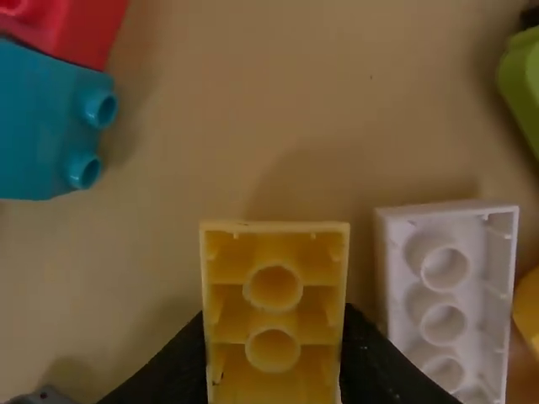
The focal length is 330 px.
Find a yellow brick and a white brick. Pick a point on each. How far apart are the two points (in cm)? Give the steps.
Yellow brick: at (273, 315), depth ≈ 7.8 cm
White brick: at (447, 303), depth ≈ 8.4 cm
Gap in the image plane ≈ 4.5 cm
Depth gap = 8.4 - 7.8 = 0.6 cm
Straight-line distance = √(gap in the image plane² + depth gap²) = √(4.5² + 0.6²) = 4.5 cm
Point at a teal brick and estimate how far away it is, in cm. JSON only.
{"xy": [50, 122], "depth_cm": 7.1}
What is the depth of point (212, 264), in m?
0.076
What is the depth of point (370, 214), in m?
0.093
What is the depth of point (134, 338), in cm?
10.6
